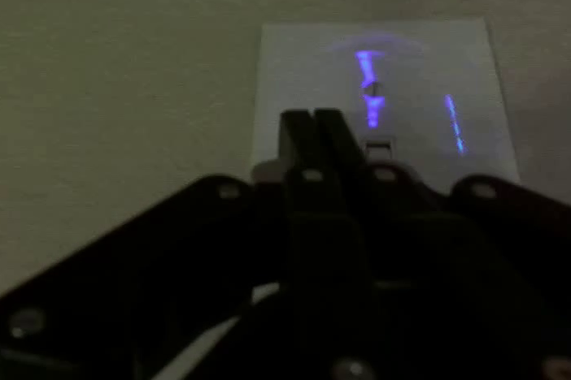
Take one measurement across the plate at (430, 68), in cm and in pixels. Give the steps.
True span ≈ 8.3 cm
Opposite edges: (255, 110), (503, 103)
Apparent span = sqrt((503 - 255)^2 + (110 - 103)^2) = 248 px
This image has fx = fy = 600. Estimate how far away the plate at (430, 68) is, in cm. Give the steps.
Depth = focal length * true span / apparent span = 600 * 8.3 / 248 = 20.1 cm
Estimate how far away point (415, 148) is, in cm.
19.5
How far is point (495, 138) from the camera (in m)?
0.192
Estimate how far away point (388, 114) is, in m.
0.203
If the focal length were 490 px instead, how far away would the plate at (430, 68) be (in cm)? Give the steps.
Depth = focal length * true span / apparent span = 490 * 8.3 / 248 = 16.4 cm
